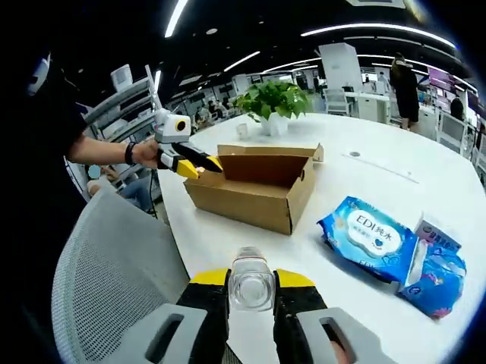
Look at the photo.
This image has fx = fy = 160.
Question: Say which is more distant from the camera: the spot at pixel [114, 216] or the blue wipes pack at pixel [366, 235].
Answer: the spot at pixel [114, 216]

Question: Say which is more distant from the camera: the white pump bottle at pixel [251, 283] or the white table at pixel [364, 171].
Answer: the white table

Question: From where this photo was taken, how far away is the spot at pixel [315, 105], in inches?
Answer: 154.0 in

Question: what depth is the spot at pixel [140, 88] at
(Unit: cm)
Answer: 161.2 cm

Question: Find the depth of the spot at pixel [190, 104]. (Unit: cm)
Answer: 527.8 cm

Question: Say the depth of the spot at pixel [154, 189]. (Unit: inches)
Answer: 89.6 in

